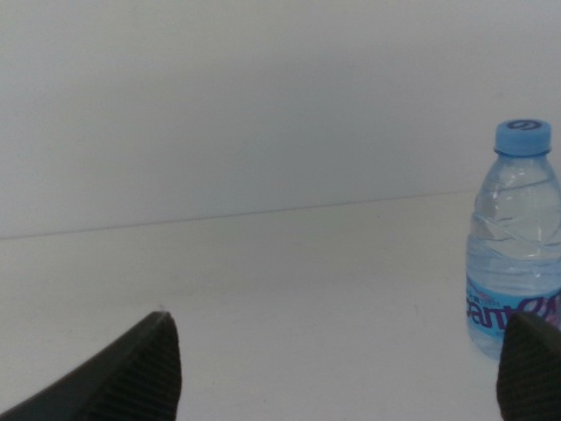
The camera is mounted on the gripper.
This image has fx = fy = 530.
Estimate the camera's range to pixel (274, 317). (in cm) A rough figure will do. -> 46cm
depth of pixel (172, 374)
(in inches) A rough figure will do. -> 4in
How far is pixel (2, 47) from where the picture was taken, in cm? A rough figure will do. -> 59cm
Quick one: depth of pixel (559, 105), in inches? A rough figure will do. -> 23in
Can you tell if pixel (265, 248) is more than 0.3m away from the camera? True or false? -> True
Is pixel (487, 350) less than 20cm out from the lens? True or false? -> False
